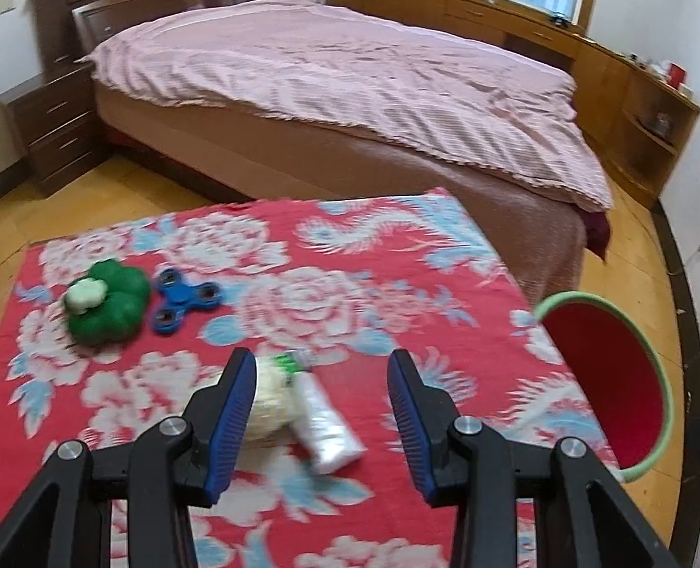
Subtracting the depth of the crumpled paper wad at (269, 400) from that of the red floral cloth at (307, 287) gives 131 millimeters.
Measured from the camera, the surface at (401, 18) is 2462 millimeters away.
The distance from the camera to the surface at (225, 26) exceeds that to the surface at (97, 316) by 1108 millimeters.
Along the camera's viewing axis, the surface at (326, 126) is 818 millimeters out.
